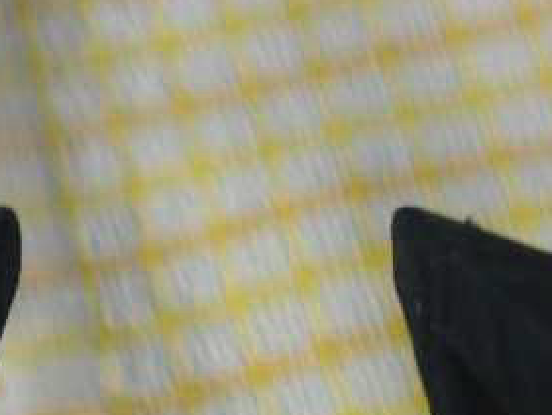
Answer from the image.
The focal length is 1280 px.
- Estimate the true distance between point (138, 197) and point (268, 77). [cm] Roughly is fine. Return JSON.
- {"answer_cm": 3}
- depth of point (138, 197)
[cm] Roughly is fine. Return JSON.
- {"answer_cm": 25}
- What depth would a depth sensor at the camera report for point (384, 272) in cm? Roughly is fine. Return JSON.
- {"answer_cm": 24}
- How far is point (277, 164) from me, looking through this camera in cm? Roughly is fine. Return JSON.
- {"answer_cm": 25}
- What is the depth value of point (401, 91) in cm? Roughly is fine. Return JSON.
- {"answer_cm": 25}
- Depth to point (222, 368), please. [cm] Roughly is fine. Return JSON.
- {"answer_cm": 24}
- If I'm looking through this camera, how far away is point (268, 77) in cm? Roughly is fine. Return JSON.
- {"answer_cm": 25}
